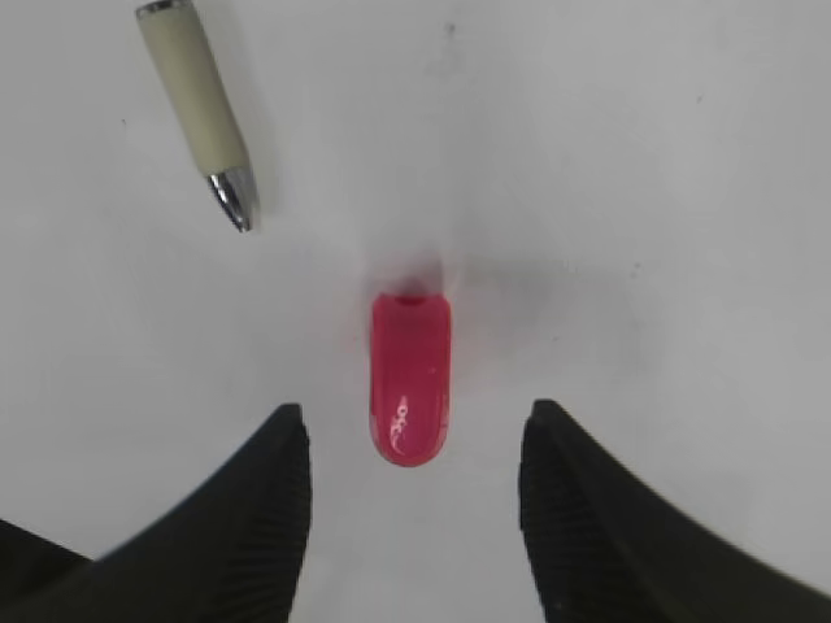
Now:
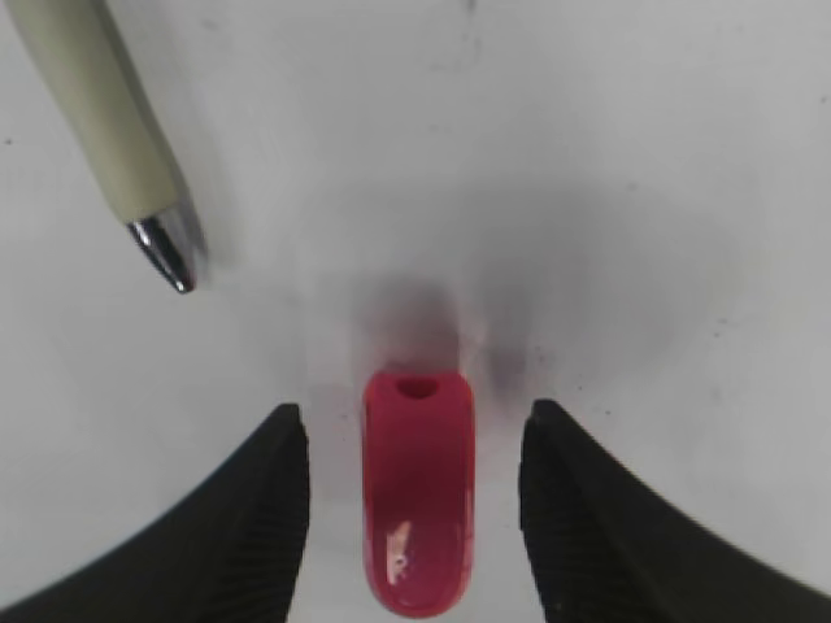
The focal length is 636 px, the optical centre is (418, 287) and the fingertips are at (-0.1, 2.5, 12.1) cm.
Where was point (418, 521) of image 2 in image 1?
[410, 393]
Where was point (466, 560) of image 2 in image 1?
[444, 420]
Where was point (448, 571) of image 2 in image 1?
[430, 428]
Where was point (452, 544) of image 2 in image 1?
[433, 408]
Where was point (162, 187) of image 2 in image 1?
[233, 153]
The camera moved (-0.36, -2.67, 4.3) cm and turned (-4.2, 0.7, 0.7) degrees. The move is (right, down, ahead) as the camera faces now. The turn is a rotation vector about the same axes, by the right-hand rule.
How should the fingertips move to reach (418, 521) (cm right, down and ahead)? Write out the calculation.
Match in image 1: (410, 393)
Lens distortion: small
Corrected for the turn = (410, 393) rotated by (4.2, -0.7, -0.7) degrees = (403, 346)
Shift in y = 346 - 521 = -175 px
Pixels from centre = 346 - 287 = 59 px
Depth = (focal length * move down - pixels from centre * move ahead) / shift = (636 * (-2.67) - 59 * 4.3) / (-175) = (-1698.12 - 253.7) / (-175) = -1951.82 / (-175) = 11.2 cm
Right of the camera = (x - centre x) * depth / focal length = (418 - 418) * 11.2 / 636 = 0.0 cm
Down from the camera = (y - centre y) * depth / focal length = (521 - 287) * 11.2 / 636 = 4.1 cm
From the fingertips = (right, down, depth) - fingertips = (0.0, 4.1, 11.2) - (-0.1, 2.5, 12.1) = (0.1, 1.6, -0.9) cm
Between the fingers? yes
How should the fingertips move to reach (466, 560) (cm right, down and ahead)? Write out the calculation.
Match in image 1: (444, 420)
Lens distortion: small
Corrected for the turn = (444, 420) rotated by (4.2, -0.7, -0.7) degrees = (437, 372)
Shift in y = 372 - 560 = -188 px
Pixels from centre = 372 - 287 = 85 px
Depth = (focal length * move down - pixels from centre * move ahead) / shift = (636 * (-2.67) - 85 * 4.3) / (-188) = (-1698.12 - 365.5) / (-188) = -2063.62 / (-188) = 11.0 cm
Right of the camera = (x - centre x) * depth / focal length = (466 - 418) * 11.0 / 636 = 0.8 cm
Down from the camera = (y - centre y) * depth / focal length = (560 - 287) * 11.0 / 636 = 4.7 cm
From the fingertips = (right, down, depth) - fingertips = (0.8, 4.7, 11.0) - (-0.1, 2.5, 12.1) = (0.9, 2.2, -1.1) cm
Between the fingers? maybe
